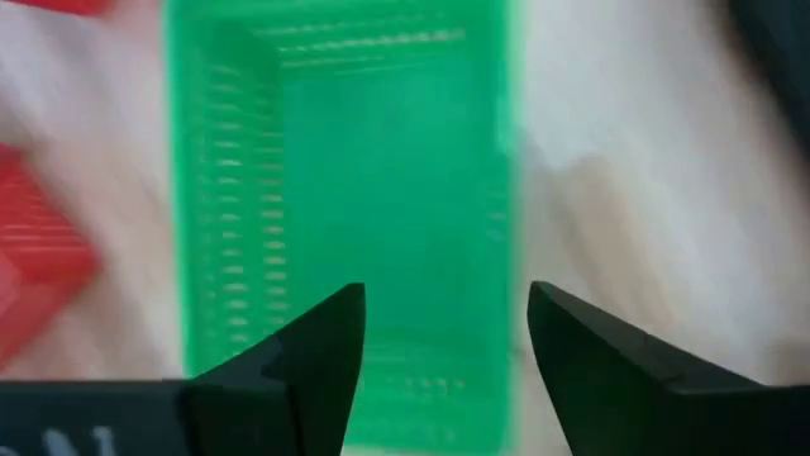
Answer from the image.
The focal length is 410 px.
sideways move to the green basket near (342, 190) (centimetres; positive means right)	-4
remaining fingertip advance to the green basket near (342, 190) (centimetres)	11
